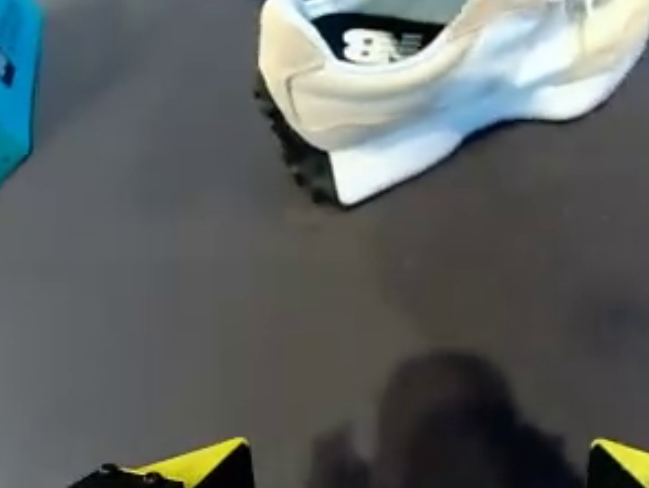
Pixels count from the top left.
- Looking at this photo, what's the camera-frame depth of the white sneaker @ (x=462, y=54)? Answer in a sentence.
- I'd say 20.0 cm.
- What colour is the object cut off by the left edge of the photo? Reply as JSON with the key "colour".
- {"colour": "blue"}
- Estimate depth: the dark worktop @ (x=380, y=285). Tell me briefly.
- Close to 25.4 cm.
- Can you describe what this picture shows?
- A pale sneaker with a white sole sits on a dark grey surface, with part of a blue object at the left edge and yellow-and-black gripper tips at the bottom.
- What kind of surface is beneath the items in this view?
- A plain dark grey surface
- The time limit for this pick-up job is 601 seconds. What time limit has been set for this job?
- 601 seconds
